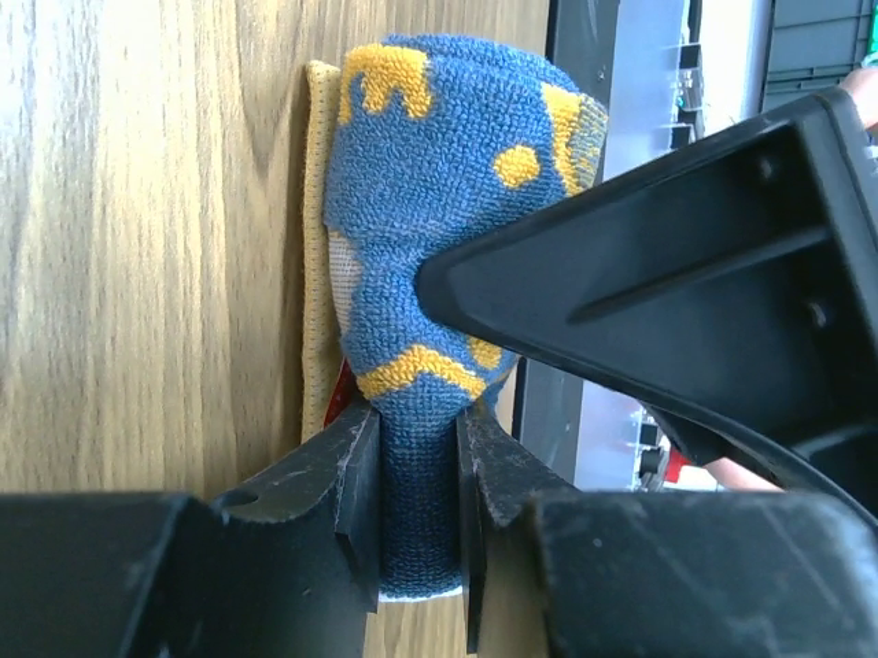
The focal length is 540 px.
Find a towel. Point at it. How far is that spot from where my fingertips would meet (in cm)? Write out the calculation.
Where the fingertips would meet: pixel (421, 395), depth ≈ 14.9 cm
Towel: pixel (464, 133), depth ≈ 11.2 cm
Ahead = object depth − fingertip depth = 11.2 − 14.9 = -3.7 cm
Right of the fingertips ≈ 1.0 cm
Down from the fingertips ≈ -5.9 cm
Distance = √(ahead² + right² + down²) = √((-3.7)² + 1.0² + (-5.9)²) = 7.0 cm
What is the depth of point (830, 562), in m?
0.032
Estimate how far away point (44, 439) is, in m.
0.085
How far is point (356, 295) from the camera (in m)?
0.119
